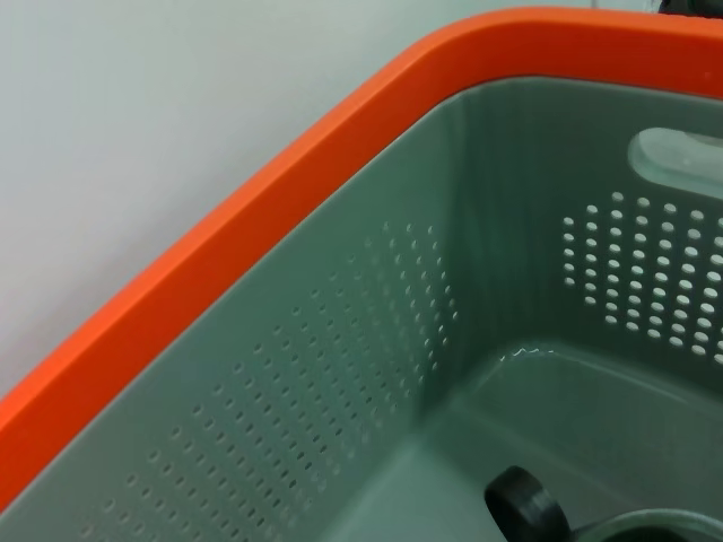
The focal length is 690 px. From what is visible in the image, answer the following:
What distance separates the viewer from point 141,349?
21.5 centimetres

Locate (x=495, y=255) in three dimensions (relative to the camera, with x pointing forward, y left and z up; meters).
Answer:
(0.327, -0.067, 0.009)

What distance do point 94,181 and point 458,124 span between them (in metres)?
0.138

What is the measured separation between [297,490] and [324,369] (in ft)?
0.207

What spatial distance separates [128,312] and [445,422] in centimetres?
21.0

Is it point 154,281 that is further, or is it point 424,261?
point 424,261

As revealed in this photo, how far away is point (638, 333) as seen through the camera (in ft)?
1.096

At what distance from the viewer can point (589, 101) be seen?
25.6 cm

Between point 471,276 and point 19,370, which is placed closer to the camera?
point 19,370

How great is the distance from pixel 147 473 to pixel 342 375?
9.3 centimetres

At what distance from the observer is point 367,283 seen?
0.283 m

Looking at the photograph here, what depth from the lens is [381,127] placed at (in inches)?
9.88

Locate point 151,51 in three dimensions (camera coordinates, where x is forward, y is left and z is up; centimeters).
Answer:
(21.3, 6.2, 6.9)

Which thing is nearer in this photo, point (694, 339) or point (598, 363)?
point (694, 339)

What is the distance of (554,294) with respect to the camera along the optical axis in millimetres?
344

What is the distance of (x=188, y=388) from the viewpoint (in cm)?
23.5

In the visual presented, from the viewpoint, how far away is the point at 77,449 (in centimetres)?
21.2

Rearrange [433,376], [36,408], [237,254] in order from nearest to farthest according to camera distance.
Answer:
[36,408] < [237,254] < [433,376]

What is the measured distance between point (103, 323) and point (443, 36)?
155mm

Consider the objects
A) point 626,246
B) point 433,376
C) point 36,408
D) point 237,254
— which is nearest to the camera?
point 36,408

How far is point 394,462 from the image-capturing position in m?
0.359

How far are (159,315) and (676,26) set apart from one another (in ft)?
0.617

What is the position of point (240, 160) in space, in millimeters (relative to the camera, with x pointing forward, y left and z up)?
(255, 42, 43)
